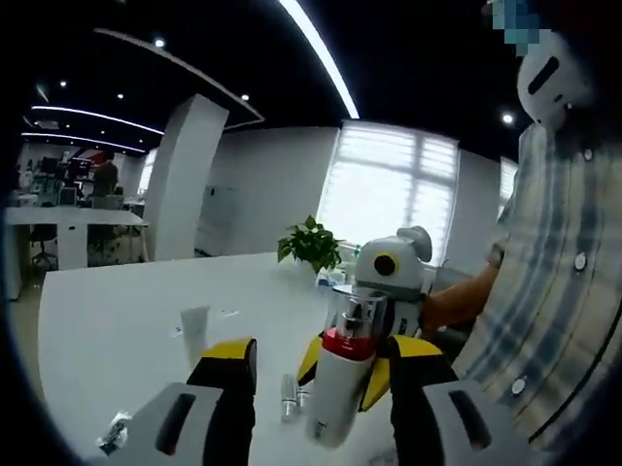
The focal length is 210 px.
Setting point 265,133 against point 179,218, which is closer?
point 179,218

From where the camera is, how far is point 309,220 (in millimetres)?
1249

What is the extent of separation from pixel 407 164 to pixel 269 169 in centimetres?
201.9

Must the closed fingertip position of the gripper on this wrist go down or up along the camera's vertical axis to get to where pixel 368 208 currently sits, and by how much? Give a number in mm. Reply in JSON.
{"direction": "up", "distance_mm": 532}

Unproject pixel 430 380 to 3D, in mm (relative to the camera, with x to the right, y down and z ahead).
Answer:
(44, 54, 61)

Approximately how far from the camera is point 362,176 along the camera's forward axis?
101.21 inches

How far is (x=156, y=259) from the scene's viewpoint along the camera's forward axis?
6.743ft

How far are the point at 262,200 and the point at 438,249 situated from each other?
8.422ft

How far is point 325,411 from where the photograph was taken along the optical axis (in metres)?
0.123

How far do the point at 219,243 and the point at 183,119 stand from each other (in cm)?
213.2

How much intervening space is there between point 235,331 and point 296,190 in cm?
250.7

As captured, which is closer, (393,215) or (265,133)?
(393,215)

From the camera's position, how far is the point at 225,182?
3.221 m

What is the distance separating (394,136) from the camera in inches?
95.49

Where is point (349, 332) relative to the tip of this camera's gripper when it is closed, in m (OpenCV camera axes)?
(0.021, 0.006, 0.001)

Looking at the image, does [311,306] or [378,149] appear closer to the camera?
[311,306]

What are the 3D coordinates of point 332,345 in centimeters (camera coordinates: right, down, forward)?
(0.8, 6.7, 12.7)

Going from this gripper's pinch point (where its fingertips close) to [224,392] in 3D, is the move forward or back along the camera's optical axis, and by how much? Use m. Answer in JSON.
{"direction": "back", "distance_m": 0.070}

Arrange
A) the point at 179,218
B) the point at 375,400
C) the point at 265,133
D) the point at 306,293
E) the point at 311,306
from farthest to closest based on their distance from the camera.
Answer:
the point at 265,133
the point at 179,218
the point at 306,293
the point at 311,306
the point at 375,400

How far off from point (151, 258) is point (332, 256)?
2.473 metres

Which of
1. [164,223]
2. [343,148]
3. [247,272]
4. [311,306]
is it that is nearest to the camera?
[311,306]

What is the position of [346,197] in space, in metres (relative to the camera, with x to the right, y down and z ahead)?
(0.343, -0.636, 2.646)

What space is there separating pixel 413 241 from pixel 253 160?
3399 mm

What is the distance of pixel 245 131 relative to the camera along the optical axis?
313.5 centimetres

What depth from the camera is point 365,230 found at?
2566 millimetres

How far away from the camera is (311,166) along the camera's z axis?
2.755m

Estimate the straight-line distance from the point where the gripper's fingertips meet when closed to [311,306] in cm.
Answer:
77.8
